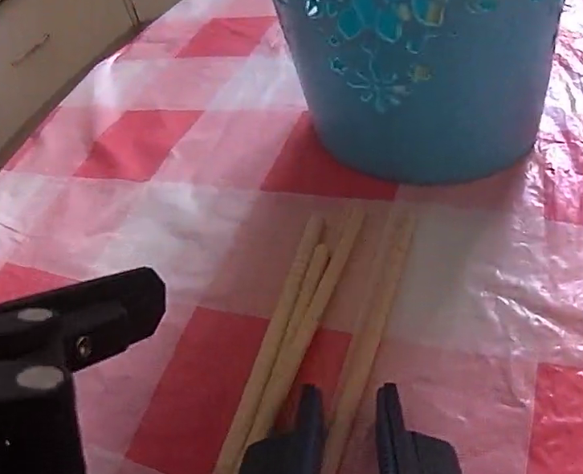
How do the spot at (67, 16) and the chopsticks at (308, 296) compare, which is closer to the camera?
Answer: The chopsticks at (308, 296)
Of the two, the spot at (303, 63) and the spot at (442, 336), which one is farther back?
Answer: The spot at (303, 63)
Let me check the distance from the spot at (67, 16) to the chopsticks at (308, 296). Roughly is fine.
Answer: 1381 mm
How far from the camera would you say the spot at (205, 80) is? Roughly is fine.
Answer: 273 mm
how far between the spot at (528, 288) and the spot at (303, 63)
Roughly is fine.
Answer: 109 mm
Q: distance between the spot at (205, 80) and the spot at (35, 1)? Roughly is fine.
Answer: 1152 mm
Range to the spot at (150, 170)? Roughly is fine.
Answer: 224 mm
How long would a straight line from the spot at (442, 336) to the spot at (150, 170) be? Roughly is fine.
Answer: 152 mm
